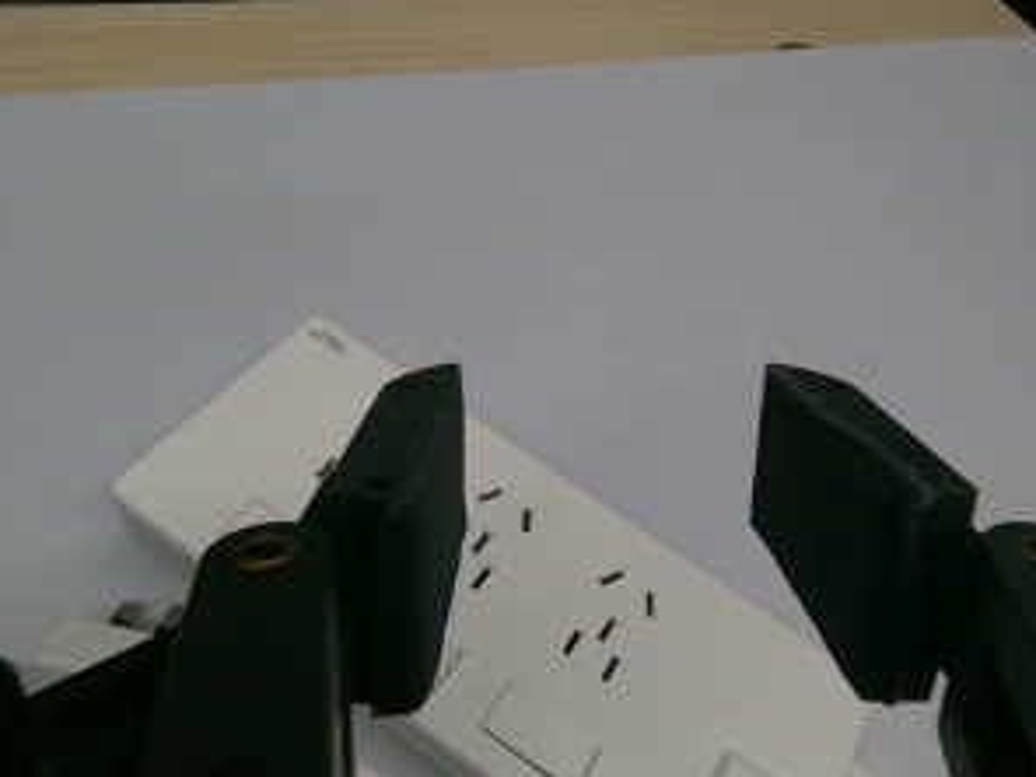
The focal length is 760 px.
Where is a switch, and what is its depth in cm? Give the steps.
Location: (547, 736)
Opposite edges: (499, 702), (593, 769)
Apparent size = √((593 − 499)² + (769 − 702)²) = 115 px
True size ≈ 2.9 cm
Depth = focal length × true size ÷ apparent size = 760 × 2.9 ÷ 115 = 19.2 cm
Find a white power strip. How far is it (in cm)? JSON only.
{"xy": [635, 712], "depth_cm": 20.5}
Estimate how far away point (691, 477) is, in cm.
27.9
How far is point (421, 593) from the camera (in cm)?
8.2
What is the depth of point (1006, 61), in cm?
51.6
